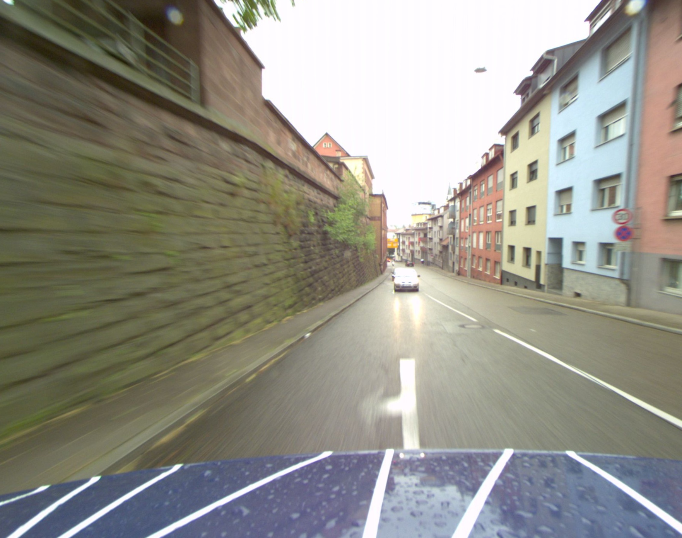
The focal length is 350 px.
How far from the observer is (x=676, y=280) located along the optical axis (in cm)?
972

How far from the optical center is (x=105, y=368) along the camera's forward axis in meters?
4.54

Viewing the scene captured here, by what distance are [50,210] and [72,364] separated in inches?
65.6

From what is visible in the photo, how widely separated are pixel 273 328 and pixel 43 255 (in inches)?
226

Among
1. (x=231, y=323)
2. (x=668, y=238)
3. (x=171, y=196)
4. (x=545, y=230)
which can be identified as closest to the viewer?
(x=171, y=196)

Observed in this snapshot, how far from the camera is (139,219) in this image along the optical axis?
221 inches

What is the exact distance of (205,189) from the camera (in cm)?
750

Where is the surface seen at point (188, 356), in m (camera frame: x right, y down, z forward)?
(-2.35, 1.41, 6.03)

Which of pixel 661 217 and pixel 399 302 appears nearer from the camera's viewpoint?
pixel 661 217

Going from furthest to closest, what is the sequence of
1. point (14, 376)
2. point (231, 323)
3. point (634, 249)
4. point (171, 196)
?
point (634, 249)
point (231, 323)
point (171, 196)
point (14, 376)

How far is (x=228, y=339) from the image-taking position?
23.9ft

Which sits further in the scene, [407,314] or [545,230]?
[545,230]

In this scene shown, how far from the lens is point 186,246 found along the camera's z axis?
6585mm

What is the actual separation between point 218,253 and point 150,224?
1.95 meters

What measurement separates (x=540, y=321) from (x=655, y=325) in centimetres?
294

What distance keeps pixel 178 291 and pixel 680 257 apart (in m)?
13.4

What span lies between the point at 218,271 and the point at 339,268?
12.9 meters

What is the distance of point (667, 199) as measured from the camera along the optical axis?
392 inches

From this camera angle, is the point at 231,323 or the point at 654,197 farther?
the point at 654,197

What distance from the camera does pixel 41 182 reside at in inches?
170

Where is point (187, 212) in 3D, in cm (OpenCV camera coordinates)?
(-266, -100, 683)

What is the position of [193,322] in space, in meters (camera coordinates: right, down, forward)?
(-2.39, 0.91, 6.32)

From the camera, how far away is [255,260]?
30.5ft
